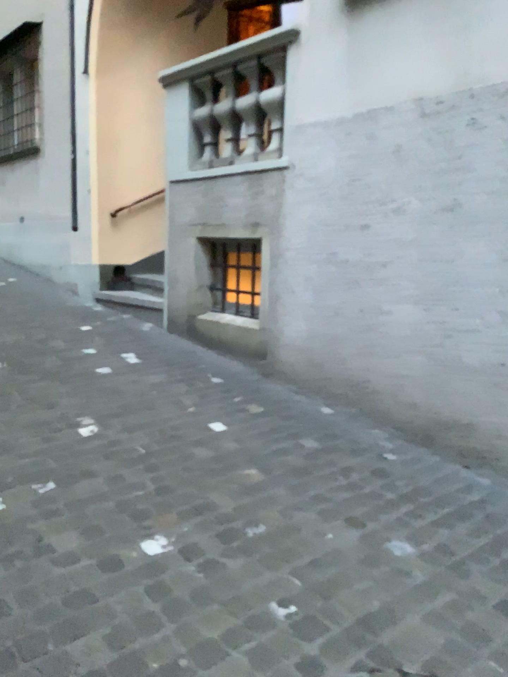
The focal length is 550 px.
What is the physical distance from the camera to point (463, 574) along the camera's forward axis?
217cm

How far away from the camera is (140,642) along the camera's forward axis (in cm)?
170

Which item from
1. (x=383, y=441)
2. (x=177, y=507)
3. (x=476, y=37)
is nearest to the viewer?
(x=177, y=507)

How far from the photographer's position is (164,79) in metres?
4.84

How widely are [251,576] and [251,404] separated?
1696 millimetres

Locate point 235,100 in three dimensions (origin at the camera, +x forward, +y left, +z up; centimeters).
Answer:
(437, 14, 183)

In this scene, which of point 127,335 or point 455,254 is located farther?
point 127,335

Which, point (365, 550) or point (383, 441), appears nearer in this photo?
point (365, 550)

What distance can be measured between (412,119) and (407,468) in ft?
6.49

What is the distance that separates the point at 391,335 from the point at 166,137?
2.87 meters

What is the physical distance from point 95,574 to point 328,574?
86 cm

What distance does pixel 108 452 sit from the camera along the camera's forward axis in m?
2.86

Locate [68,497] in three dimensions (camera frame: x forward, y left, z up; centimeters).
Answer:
(243, 81, -73)

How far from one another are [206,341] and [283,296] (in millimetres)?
1020

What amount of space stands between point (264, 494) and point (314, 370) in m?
1.40

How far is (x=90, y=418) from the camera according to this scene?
10.6 feet

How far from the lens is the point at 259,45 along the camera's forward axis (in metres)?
4.05

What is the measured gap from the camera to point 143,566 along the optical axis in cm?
204

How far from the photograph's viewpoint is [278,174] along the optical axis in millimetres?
4008

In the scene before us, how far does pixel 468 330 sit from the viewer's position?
303 centimetres

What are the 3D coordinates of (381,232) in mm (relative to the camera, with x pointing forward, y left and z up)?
(3400, -788, 606)

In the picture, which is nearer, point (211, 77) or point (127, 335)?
point (211, 77)

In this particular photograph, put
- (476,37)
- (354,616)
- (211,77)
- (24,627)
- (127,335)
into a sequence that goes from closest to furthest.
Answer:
(24,627)
(354,616)
(476,37)
(211,77)
(127,335)
